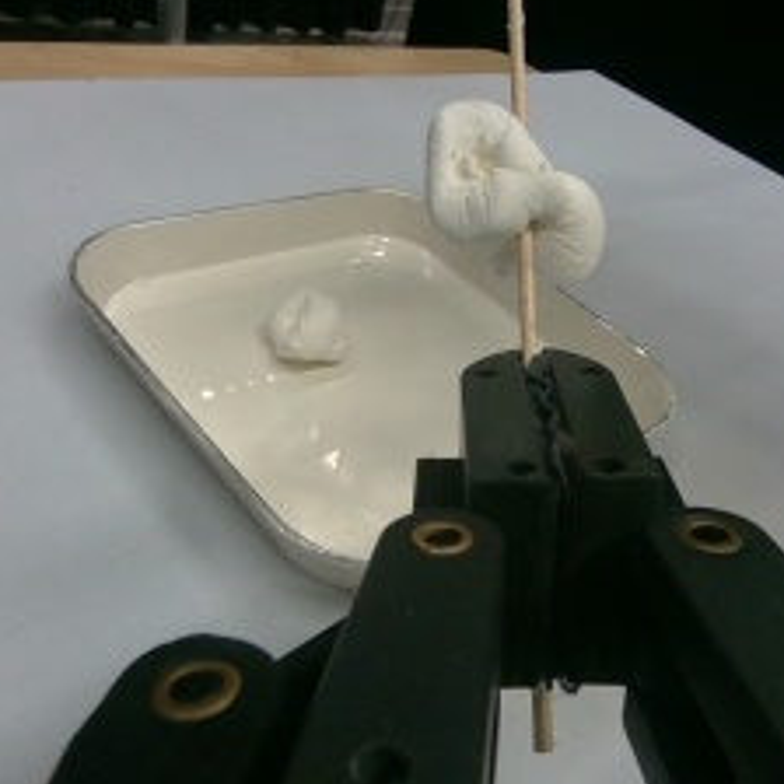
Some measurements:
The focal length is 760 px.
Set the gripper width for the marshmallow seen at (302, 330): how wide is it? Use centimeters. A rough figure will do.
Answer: Maybe 2 cm.
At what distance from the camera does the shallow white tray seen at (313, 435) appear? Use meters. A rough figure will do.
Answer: 0.21 m or so.
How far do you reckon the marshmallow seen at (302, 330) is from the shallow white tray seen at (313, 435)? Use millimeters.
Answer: I'd say 36 mm.
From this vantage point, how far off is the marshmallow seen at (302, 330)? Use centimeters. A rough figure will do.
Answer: 23 cm.
